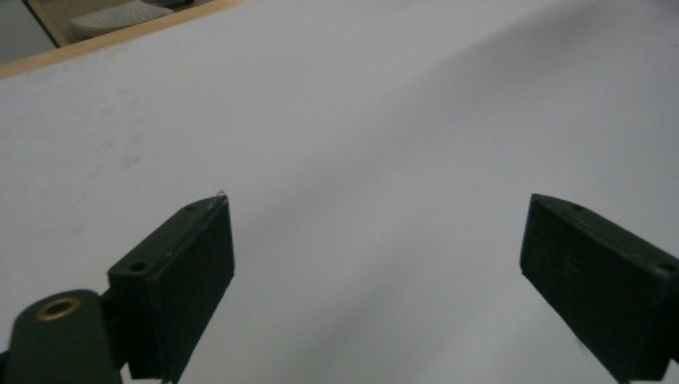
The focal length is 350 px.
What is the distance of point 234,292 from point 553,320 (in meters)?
0.14

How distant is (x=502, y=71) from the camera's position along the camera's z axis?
0.899ft

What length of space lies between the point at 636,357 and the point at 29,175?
0.31 metres

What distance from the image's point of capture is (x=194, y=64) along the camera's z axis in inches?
11.98

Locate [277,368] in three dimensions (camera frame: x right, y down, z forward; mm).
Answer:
(-25, 74, 143)

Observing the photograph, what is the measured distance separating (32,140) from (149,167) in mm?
103

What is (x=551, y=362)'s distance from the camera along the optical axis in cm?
13.9

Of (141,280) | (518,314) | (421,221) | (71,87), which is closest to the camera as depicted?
(141,280)

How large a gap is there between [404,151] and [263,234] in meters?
0.10

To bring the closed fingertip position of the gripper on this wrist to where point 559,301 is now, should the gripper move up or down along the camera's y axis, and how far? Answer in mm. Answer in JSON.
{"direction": "down", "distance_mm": 21}

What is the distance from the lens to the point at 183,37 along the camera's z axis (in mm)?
339

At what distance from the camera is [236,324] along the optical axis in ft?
0.51

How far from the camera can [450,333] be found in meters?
0.15

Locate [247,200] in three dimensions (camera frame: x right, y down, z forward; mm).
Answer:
(-53, 6, 203)

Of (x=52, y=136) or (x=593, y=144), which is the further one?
(x=52, y=136)

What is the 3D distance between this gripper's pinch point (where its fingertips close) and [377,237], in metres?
0.07

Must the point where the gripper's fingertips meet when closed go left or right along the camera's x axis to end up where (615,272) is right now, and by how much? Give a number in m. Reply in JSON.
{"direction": "right", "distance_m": 0.044}

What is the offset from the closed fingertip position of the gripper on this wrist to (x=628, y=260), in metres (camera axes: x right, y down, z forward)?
(0.044, 0.006, -0.047)

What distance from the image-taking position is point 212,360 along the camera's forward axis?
0.15 meters

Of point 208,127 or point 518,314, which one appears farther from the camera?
point 208,127

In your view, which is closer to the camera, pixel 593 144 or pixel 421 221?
pixel 421 221

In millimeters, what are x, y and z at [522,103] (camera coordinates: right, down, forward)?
(132, -63, 247)

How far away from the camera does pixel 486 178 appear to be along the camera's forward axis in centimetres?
20.4

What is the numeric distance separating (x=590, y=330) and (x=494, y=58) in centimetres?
26.5

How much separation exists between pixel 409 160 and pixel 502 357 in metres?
0.12

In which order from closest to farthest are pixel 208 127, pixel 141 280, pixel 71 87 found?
pixel 141 280, pixel 208 127, pixel 71 87

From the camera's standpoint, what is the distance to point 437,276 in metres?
0.17
